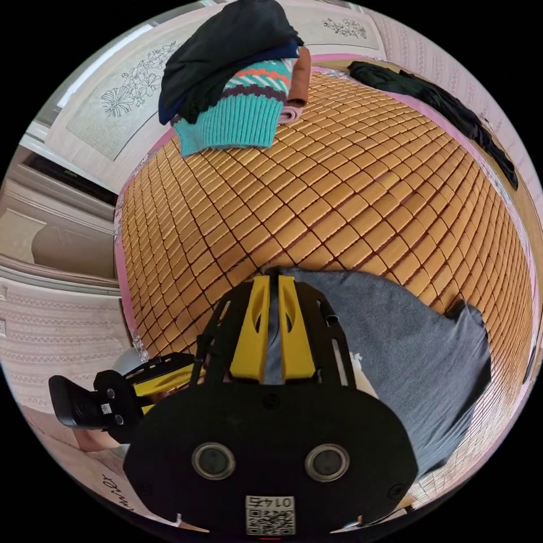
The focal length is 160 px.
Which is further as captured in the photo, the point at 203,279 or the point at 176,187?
the point at 176,187

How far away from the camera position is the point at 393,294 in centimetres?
13.0

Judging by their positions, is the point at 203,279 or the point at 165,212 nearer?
the point at 203,279

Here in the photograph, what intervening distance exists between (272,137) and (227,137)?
0.074m

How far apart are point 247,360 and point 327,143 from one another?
28.2 centimetres

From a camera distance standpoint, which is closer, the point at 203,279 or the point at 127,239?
the point at 203,279

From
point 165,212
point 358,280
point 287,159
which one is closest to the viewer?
point 358,280

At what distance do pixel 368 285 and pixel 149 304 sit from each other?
334mm

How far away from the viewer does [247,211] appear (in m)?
0.199

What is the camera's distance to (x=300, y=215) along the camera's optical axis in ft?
0.578

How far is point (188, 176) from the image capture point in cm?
25.8

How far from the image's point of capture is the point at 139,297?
0.833 feet

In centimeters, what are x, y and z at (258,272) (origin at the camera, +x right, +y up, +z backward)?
(-1.2, 0.4, -18.4)

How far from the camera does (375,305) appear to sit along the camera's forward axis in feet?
0.442

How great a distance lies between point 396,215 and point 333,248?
0.092m

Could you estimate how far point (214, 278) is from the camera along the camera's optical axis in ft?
0.652

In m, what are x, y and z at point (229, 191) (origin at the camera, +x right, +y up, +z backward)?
(-0.060, 0.128, -0.216)

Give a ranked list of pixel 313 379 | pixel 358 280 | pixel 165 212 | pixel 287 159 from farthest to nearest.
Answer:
pixel 165 212 > pixel 287 159 > pixel 358 280 > pixel 313 379

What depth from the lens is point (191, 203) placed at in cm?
23.7

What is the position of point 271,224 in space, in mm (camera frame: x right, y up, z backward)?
(3, 63, -186)

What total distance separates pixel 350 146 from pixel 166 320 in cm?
39.2

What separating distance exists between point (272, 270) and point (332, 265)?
65 mm

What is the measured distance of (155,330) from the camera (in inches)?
8.90
